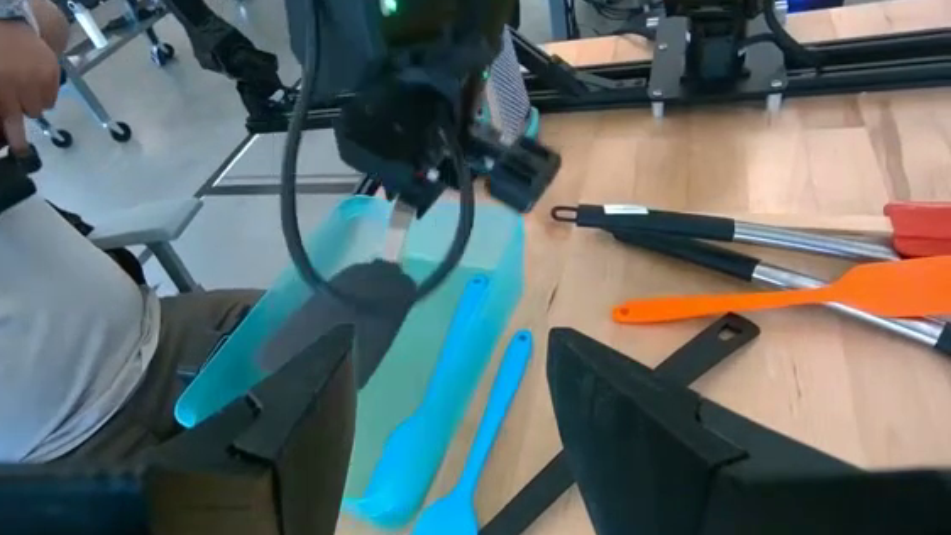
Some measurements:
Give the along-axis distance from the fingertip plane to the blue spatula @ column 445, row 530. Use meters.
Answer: about 0.15 m
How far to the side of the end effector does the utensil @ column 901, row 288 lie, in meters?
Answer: right: 0.30 m
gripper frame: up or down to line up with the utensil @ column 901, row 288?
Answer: down
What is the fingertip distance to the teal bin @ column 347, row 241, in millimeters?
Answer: about 444 mm
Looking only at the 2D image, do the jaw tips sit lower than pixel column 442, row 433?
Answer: no
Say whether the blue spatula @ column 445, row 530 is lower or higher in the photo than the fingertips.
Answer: lower
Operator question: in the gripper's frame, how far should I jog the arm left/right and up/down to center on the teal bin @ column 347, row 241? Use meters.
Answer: left: 0.07 m and down: 0.12 m
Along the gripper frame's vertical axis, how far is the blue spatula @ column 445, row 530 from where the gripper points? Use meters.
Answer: down: 0.21 m
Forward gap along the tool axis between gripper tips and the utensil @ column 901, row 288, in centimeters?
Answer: about 22 cm
